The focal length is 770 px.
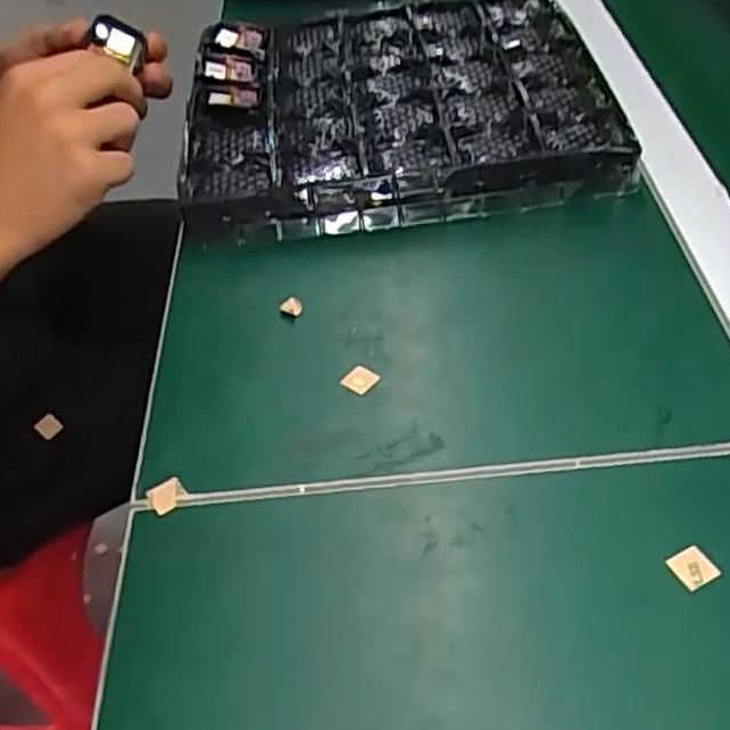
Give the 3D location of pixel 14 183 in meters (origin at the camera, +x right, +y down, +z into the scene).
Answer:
(-0.206, -0.107, 0.464)

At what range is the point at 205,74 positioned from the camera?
59.5 centimetres

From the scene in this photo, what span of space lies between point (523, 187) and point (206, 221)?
0.637ft

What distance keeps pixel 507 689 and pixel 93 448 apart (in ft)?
1.449

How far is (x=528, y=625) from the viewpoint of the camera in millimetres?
298

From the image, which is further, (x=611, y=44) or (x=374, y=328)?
(x=611, y=44)

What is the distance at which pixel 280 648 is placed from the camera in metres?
0.299

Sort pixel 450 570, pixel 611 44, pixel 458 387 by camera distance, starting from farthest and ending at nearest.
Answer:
pixel 611 44, pixel 458 387, pixel 450 570

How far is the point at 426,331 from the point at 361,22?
33.0 centimetres

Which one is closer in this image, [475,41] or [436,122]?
[436,122]

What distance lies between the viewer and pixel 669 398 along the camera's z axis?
0.361 meters

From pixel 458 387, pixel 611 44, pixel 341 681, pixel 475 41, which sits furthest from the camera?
pixel 611 44

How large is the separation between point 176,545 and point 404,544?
98 millimetres

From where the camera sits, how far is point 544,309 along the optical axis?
0.409 m

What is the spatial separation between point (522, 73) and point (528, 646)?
406 millimetres

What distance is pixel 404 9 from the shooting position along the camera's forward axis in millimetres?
626

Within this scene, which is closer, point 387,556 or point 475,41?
point 387,556

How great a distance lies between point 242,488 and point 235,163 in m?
0.248

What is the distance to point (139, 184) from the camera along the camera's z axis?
699mm

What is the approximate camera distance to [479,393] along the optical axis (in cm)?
37.7

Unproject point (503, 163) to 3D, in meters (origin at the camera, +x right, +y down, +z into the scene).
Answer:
(0.083, -0.122, 0.467)

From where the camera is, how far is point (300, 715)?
0.281 metres

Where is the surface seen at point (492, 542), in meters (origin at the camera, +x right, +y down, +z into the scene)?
(0.054, 0.076, 0.325)
